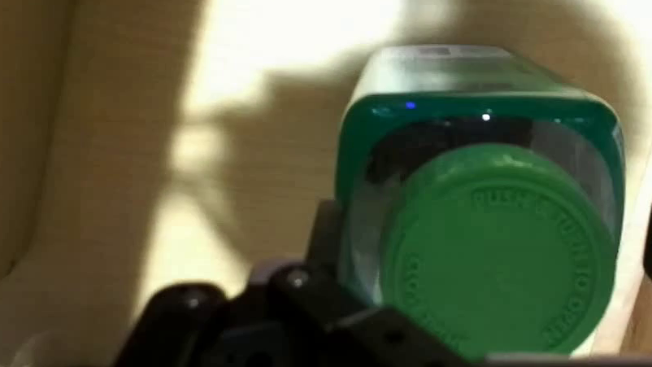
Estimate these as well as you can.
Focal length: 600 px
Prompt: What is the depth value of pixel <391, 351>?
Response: about 3.5 in

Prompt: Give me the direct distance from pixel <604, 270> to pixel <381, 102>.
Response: about 2.9 in

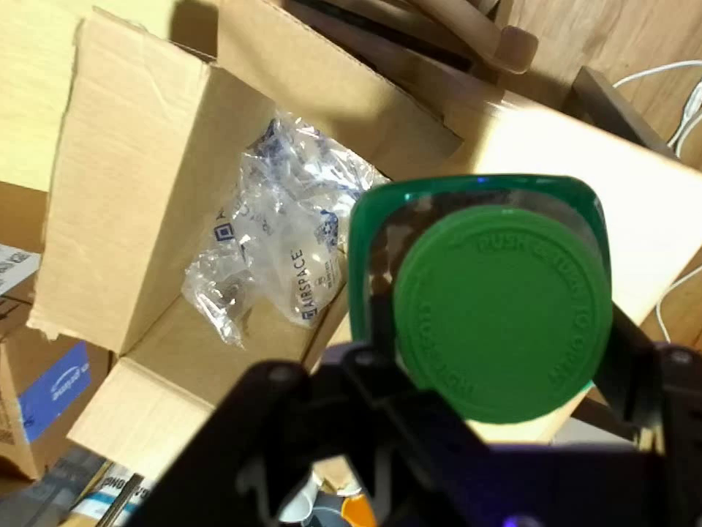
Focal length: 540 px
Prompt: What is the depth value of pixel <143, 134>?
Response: about 16.2 in

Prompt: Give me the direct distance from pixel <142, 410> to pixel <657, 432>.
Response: about 21.4 in

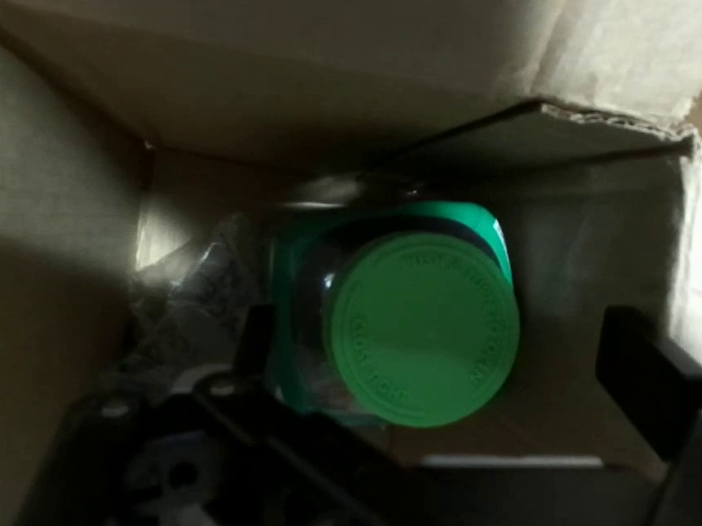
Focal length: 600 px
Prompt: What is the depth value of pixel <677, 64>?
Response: about 5.1 in

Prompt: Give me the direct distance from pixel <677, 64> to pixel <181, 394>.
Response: about 4.8 in

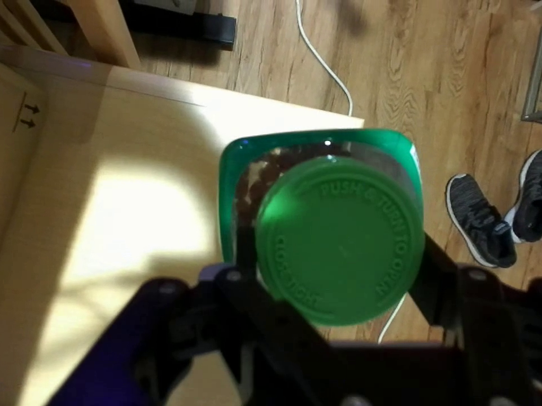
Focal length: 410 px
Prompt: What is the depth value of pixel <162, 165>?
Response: about 16.6 in

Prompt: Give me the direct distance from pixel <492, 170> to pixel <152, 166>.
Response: about 50.3 in

